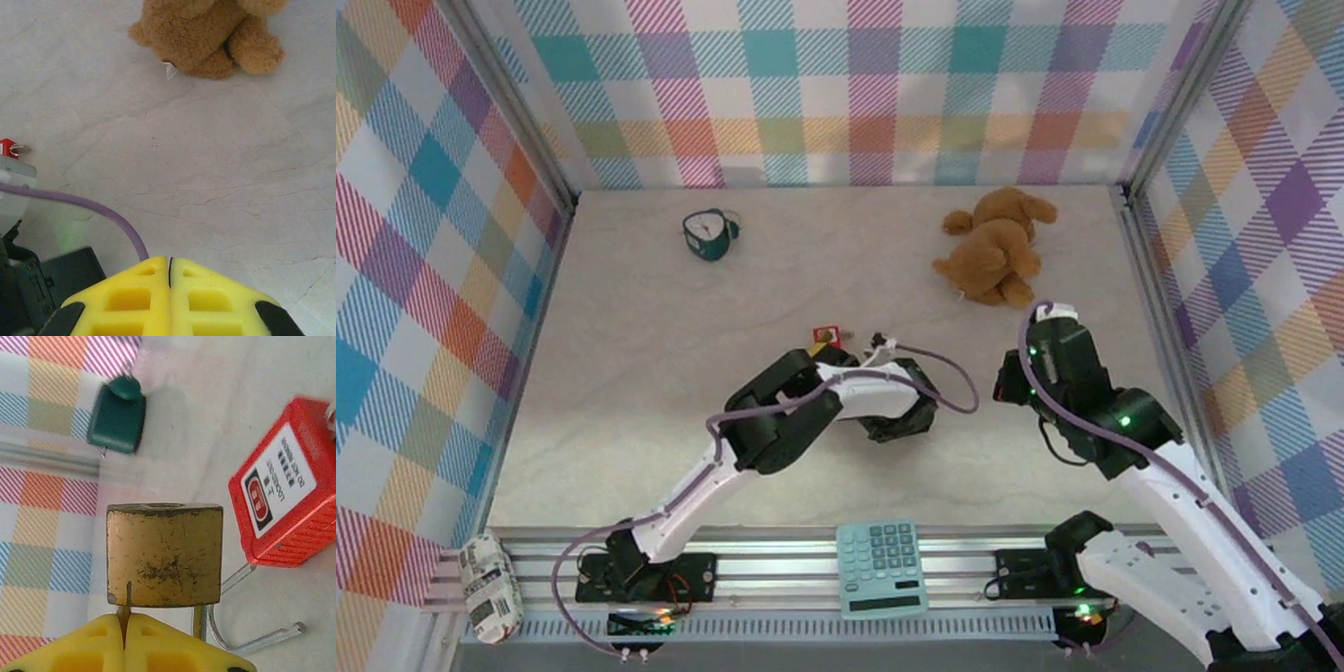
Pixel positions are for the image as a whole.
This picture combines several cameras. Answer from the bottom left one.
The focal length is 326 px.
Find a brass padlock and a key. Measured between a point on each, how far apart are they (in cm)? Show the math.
Brass padlock: pixel (164, 553), depth ≈ 8.0 cm
Key: pixel (124, 617), depth ≈ 8.5 cm
Gap in the image plane ≈ 2.0 cm
Depth gap = 8.5 − 8.0 = 0.5 cm
Total distance = √(gap in the image plane² + depth gap²) = √(2.0² + 0.5²) = 2.1 cm
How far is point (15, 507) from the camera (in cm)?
69.2
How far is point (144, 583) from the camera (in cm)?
8.1
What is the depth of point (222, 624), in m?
0.160
